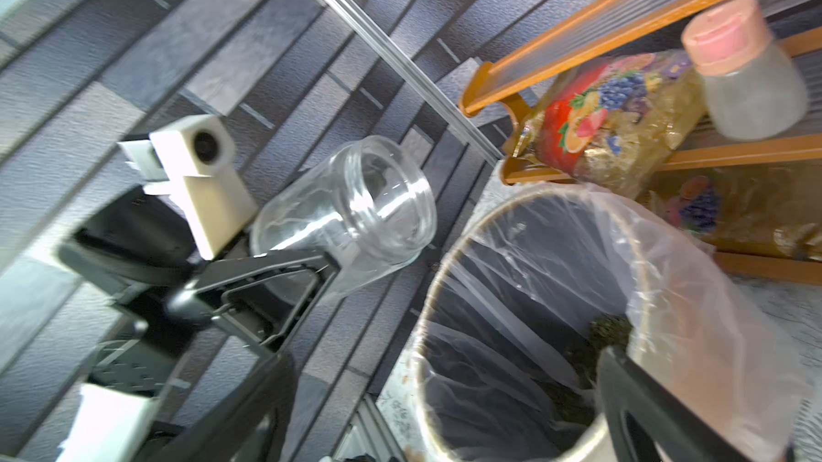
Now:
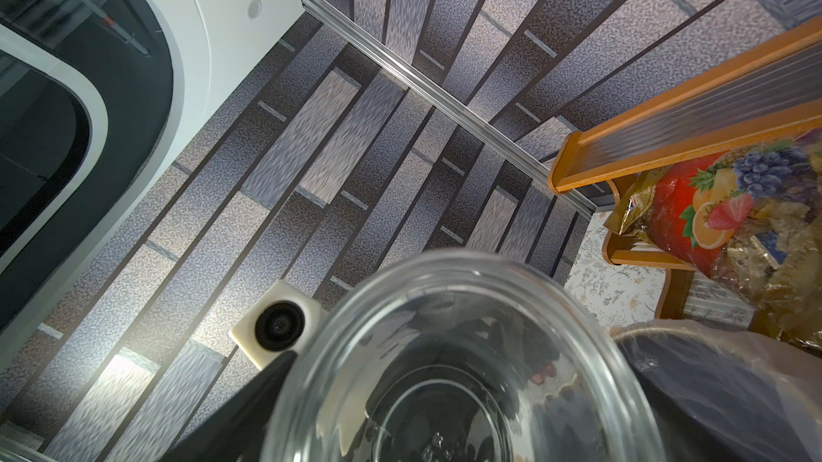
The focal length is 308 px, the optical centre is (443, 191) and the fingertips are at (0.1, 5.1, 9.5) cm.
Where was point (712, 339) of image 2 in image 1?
[562, 190]
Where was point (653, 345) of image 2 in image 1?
[525, 211]
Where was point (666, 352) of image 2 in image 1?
[532, 217]
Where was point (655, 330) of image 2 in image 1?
[527, 196]
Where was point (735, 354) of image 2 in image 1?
[574, 194]
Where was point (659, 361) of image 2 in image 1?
[527, 225]
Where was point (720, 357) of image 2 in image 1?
[566, 204]
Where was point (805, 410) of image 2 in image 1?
[606, 211]
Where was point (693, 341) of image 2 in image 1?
[550, 197]
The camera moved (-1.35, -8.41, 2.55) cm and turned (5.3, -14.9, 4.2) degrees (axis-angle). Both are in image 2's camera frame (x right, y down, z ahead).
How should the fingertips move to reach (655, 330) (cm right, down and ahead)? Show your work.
Match in image 1: (527, 196)
Lens distortion: small, but non-square pixels can throw off triangulation
Depth ≈ 25.6 cm
Right of the camera ≈ 17.7 cm
Down from the camera ≈ 10.8 cm
Offset = (right, down, depth) - fingertips = (17.7, 10.8, 25.6) - (0.1, 5.1, 9.5) = (17.6, 5.7, 16.1) cm
If I closed now, would that point be between the fingertips? no
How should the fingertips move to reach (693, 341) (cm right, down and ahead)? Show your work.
Match in image 1: (550, 197)
Lens distortion: small, but non-square pixels can throw off triangulation
Depth ≈ 23.1 cm
Right of the camera ≈ 18.8 cm
Down from the camera ≈ 10.5 cm
Offset = (right, down, depth) - fingertips = (18.8, 10.5, 23.1) - (0.1, 5.1, 9.5) = (18.7, 5.4, 13.6) cm
If I closed now, would that point be between the fingertips? no
